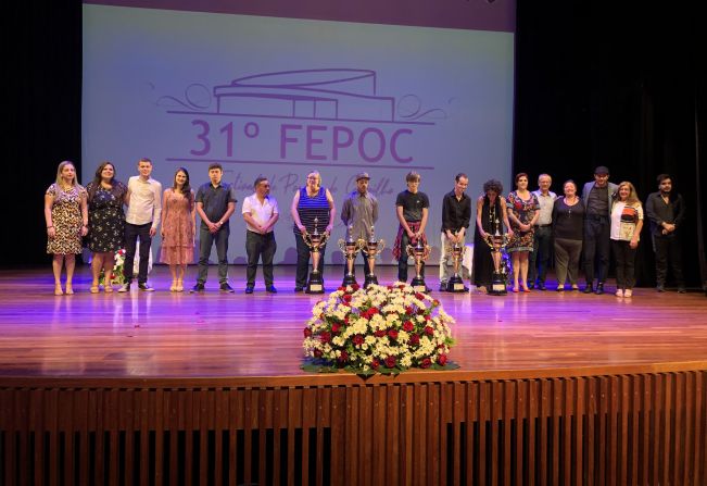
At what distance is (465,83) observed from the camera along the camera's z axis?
36.9ft

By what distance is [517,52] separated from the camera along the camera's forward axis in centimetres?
1130

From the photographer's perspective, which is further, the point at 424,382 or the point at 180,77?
the point at 180,77

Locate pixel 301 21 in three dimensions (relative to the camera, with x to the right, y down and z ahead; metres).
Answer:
(-0.82, -3.47, 10.67)

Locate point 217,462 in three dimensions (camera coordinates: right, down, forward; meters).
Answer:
(-0.61, 0.98, 3.05)

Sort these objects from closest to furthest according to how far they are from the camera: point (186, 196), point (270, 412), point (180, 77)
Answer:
point (270, 412) < point (186, 196) < point (180, 77)

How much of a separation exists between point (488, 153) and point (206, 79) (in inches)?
186

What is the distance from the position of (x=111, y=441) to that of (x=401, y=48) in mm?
9057

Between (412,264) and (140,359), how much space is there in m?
8.86

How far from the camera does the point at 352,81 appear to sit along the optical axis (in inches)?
428

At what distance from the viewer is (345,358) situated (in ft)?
10.5

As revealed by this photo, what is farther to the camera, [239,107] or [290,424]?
[239,107]

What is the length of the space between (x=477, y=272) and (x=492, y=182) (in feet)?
3.42

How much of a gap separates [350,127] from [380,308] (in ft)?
26.0

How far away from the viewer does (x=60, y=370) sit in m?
3.28

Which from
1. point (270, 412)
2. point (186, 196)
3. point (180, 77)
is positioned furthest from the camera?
point (180, 77)

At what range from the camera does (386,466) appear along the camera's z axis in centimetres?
318

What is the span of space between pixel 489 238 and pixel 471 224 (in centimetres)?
415

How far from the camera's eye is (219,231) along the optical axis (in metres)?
7.39

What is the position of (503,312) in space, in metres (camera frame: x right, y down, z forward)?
(1.30, 0.60, 5.91)

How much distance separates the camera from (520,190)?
25.3 feet

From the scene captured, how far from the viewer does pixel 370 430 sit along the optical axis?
3.17m

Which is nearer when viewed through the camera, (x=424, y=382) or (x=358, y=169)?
(x=424, y=382)
